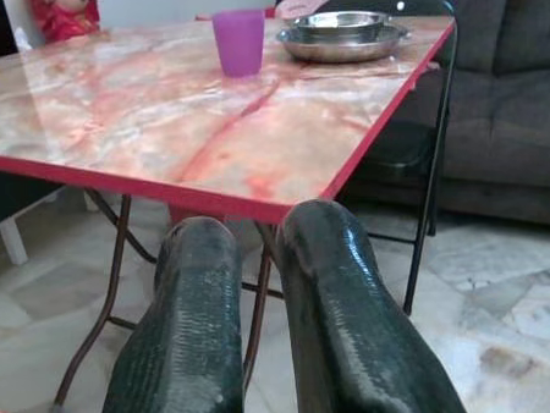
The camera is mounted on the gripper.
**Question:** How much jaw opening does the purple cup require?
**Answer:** 2.6 inches

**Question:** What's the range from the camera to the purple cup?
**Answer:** 26.5 inches

